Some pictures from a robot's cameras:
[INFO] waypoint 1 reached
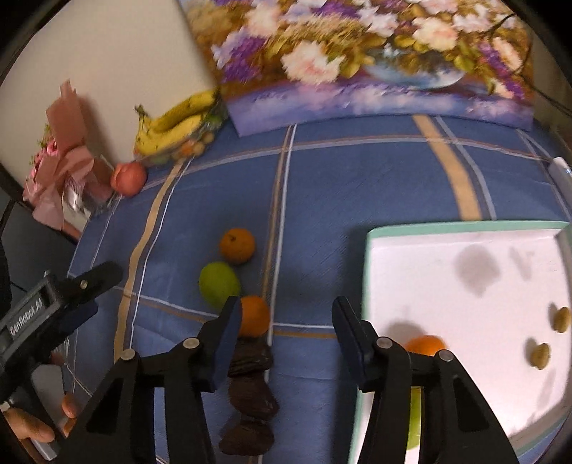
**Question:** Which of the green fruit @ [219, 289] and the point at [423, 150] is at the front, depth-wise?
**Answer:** the green fruit @ [219, 289]

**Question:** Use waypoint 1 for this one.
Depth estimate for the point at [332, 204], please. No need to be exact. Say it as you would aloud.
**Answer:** twenty-two centimetres

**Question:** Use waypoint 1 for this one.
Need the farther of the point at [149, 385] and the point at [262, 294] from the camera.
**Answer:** the point at [262, 294]

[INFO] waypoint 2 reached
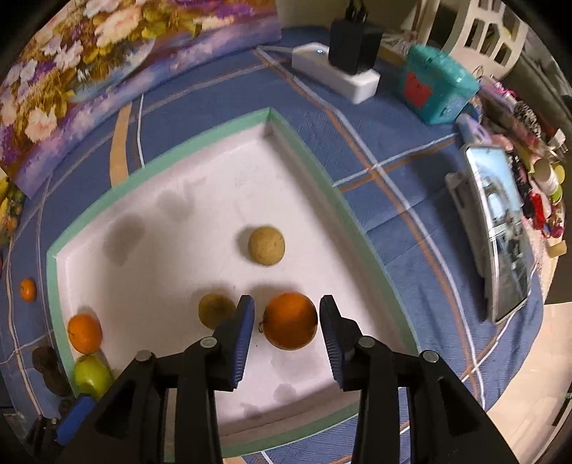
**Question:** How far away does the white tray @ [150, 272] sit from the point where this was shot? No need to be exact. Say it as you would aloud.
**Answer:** fifteen centimetres

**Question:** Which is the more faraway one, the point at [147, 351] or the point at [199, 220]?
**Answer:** the point at [199, 220]

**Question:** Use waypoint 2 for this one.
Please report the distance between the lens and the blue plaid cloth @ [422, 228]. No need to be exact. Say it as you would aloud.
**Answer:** sixteen centimetres

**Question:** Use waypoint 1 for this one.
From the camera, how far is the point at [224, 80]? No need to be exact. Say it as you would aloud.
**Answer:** twenty-six centimetres

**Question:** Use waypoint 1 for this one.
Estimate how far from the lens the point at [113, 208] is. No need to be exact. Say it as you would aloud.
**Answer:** forty-one centimetres

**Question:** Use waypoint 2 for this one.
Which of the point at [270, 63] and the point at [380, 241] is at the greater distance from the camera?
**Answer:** the point at [270, 63]

